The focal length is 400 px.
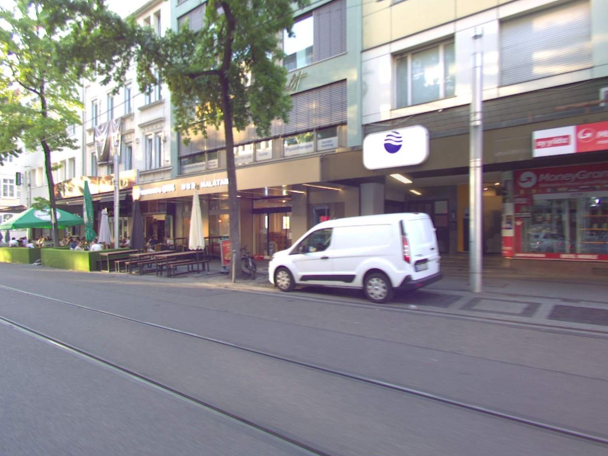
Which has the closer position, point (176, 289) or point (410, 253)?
point (410, 253)

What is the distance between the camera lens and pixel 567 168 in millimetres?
11075

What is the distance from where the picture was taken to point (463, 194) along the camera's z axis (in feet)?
50.2

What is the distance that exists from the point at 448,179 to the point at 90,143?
25263 millimetres

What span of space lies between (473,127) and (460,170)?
2677mm

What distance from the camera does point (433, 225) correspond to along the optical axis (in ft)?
30.1

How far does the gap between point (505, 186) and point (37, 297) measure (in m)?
13.0

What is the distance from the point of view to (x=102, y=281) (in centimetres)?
1281

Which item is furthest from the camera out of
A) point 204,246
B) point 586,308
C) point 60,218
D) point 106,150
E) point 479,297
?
point 106,150

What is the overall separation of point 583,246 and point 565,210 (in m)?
2.31

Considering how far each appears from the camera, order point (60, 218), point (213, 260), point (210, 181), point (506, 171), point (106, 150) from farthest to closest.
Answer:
1. point (106, 150)
2. point (60, 218)
3. point (213, 260)
4. point (210, 181)
5. point (506, 171)

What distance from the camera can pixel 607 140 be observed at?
846cm

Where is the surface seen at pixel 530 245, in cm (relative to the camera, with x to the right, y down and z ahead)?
(651, 49, 1198)

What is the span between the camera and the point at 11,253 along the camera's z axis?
22412mm

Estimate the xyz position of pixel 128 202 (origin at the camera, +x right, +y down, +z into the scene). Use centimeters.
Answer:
(-1061, -150, 2360)

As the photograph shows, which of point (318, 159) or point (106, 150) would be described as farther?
point (106, 150)

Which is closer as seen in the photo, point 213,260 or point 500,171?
point 500,171

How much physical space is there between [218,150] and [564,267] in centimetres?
1466

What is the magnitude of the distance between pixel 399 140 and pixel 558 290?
16.8 ft

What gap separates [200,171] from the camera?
20.4 meters

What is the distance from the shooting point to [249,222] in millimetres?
19028

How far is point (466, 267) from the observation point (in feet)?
41.2

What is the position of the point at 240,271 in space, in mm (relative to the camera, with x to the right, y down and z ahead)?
(-2042, 1363, 12748)
